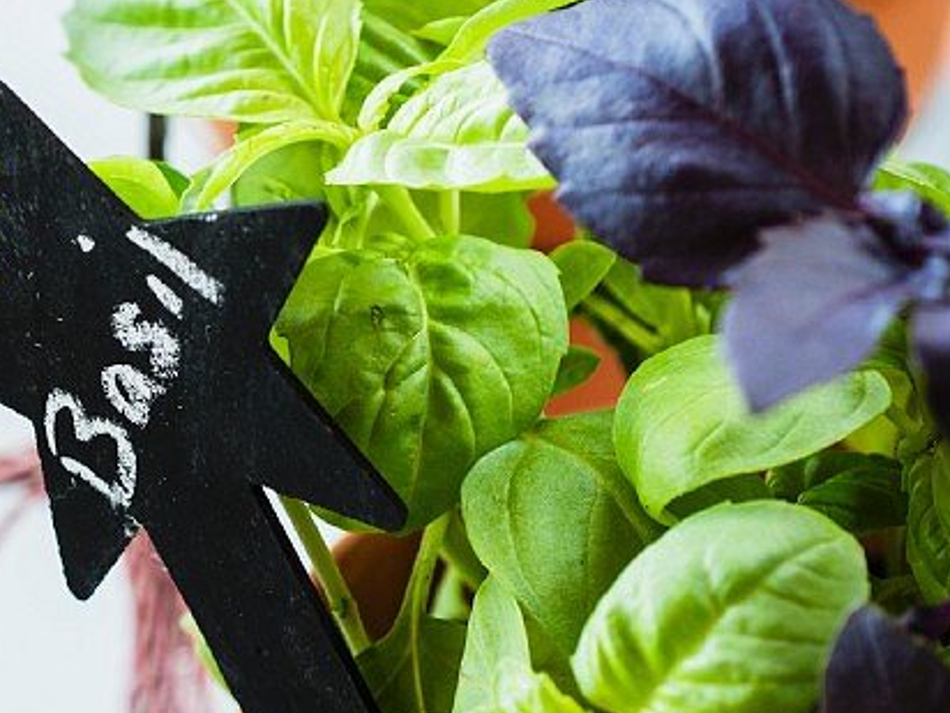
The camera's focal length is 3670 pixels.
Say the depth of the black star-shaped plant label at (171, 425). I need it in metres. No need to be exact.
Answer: 0.40 metres or so.
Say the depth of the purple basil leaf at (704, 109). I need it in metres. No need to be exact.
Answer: 0.37 metres or so.
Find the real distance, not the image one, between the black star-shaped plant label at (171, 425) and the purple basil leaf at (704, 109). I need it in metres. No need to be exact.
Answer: Around 0.07 metres.
